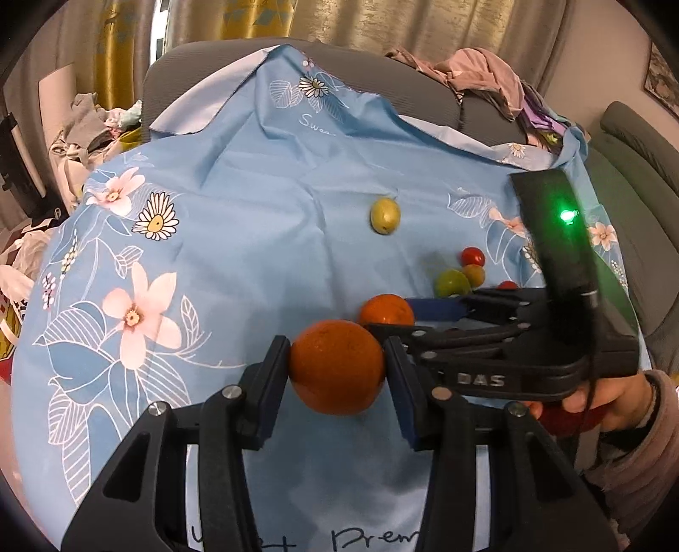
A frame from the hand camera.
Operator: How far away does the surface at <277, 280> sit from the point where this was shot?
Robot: 20.3 cm from the camera.
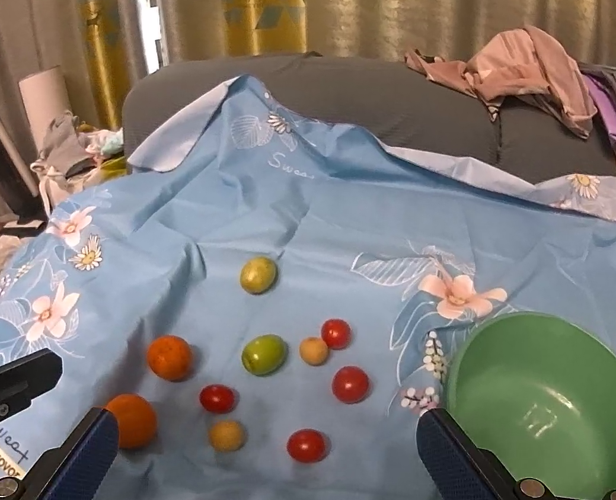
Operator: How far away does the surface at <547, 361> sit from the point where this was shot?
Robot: 27.7 cm from the camera.
